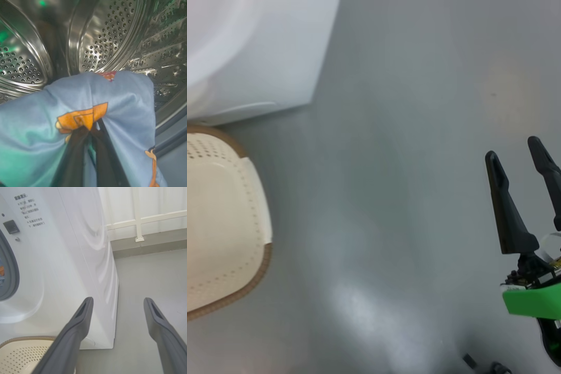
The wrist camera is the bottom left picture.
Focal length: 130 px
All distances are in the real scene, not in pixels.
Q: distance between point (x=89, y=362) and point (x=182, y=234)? 38.9 inches
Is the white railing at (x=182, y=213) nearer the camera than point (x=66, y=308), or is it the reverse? point (x=66, y=308)
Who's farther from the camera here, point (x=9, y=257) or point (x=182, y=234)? point (x=182, y=234)
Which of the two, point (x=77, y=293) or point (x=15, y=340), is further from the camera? point (x=15, y=340)
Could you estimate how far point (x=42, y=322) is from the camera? 15.5 inches
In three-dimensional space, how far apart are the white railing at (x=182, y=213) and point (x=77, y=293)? 36.2 inches
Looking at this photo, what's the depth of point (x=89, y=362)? 17.6 inches
